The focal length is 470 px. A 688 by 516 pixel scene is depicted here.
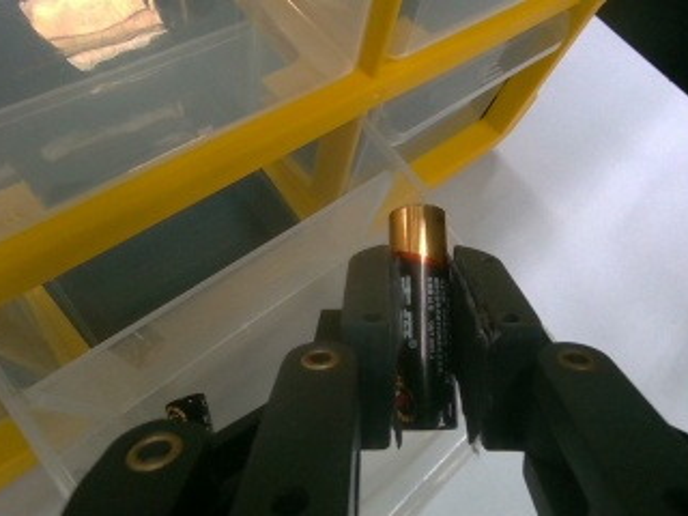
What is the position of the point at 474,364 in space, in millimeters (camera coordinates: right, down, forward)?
(22, 18, 78)

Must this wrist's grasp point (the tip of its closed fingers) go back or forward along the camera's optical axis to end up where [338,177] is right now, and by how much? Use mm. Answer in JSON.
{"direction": "forward", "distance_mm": 70}

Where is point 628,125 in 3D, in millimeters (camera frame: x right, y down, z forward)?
(207, -96, 324)

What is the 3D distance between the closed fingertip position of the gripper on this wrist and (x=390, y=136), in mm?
67

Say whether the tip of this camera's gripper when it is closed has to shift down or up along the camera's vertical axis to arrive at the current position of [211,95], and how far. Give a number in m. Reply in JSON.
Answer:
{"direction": "up", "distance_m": 0.048}

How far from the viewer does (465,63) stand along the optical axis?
0.170 m

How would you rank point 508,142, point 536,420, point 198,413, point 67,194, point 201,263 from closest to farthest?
point 536,420 → point 67,194 → point 198,413 → point 201,263 → point 508,142

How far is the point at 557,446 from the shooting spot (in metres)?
0.062

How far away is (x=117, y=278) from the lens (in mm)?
214

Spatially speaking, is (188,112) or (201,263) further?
(201,263)

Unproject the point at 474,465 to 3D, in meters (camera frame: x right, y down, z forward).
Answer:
(0.061, 0.097, 0.214)

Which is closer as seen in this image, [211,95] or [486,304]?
[486,304]

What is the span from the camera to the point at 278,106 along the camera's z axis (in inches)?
5.02

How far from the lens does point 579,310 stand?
0.840 feet

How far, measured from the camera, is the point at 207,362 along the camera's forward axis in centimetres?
21.2

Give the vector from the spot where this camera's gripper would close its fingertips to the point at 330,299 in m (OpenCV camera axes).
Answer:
(-0.024, 0.013, 0.120)

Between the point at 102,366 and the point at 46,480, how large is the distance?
0.102 meters

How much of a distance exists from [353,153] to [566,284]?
0.547 ft

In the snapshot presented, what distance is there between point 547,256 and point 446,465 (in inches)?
5.23

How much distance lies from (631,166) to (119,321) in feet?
1.064

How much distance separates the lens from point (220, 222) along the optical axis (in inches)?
9.16

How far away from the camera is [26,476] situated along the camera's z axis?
0.186 metres

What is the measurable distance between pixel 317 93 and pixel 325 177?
0.064 m

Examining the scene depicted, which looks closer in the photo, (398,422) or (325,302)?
(398,422)

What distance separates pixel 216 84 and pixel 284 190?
0.104 metres

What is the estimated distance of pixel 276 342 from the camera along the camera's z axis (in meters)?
0.221

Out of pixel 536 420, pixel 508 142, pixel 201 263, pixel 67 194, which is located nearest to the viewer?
pixel 536 420
